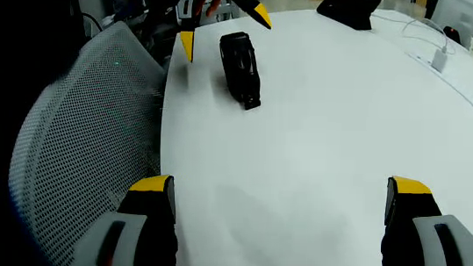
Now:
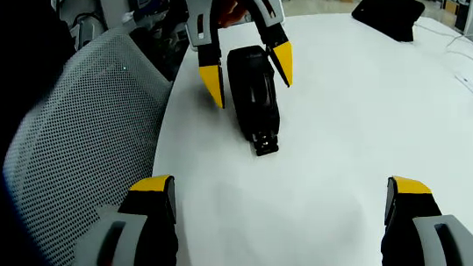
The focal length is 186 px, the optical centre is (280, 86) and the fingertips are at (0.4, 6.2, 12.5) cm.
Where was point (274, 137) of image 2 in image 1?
[257, 96]
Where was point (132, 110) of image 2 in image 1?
[131, 99]
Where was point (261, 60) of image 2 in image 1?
[246, 39]
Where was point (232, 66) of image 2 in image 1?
[223, 46]
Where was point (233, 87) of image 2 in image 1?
[227, 61]
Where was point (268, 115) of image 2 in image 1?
[252, 79]
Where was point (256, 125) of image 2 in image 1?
[243, 88]
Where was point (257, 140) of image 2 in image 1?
[244, 97]
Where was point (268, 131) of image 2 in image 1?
[253, 91]
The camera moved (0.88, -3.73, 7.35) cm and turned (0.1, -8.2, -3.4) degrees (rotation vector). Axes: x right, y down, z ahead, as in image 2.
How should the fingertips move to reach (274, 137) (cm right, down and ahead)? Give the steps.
Match in image 1: (257, 96)
Lens distortion: small
With the camera's turn undone = (257, 96) rotated by (-0.1, 8.2, 3.4) degrees = (283, 96)
Disparity in y = 96 - 137 = -41 px
Pixels from centre = 96 - 86 = 10 px
Depth = (focal length * move down - pixels from centre * move ahead) / disparity = (186 * (-3.73) - 10 * 7.35) / (-41) = (-693.78 - 73.5) / (-41) = -767.28 / (-41) = 18.7 cm
Right of the camera = (x - centre x) * depth / focal length = (274 - 280) * 18.7 / 186 = -0.6 cm
Down from the camera = (y - centre y) * depth / focal length = (137 - 86) * 18.7 / 186 = 5.1 cm
Offset = (right, down, depth) - fingertips = (-0.6, 5.1, 18.7) - (0.4, 6.2, 12.5) = (-1.0, -1.1, 6.2) cm
Is that point where the fingertips would close? no
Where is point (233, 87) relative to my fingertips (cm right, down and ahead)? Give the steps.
Match in image 1: (227, 61)
Lens distortion: small
With the camera's turn undone = (227, 61) rotated by (-0.1, 8.2, 3.4) degrees = (256, 60)
Disparity in y = 60 - 87 = -27 px
Pixels from centre = 60 - 86 = -26 px
Depth = (focal length * move down - pixels from centre * move ahead) / disparity = (186 * (-3.73) - (-26) * 7.35) / (-27) = (-693.78 - (-191.1)) / (-27) = -502.68 / (-27) = 18.6 cm
Right of the camera = (x - centre x) * depth / focal length = (233 - 280) * 18.6 / 186 = -4.7 cm
Down from the camera = (y - centre y) * depth / focal length = (87 - 86) * 18.6 / 186 = 0.1 cm
Offset = (right, down, depth) - fingertips = (-4.7, 0.1, 18.6) - (0.4, 6.2, 12.5) = (-5.1, -6.1, 6.1) cm
Is that point where the fingertips would close? no
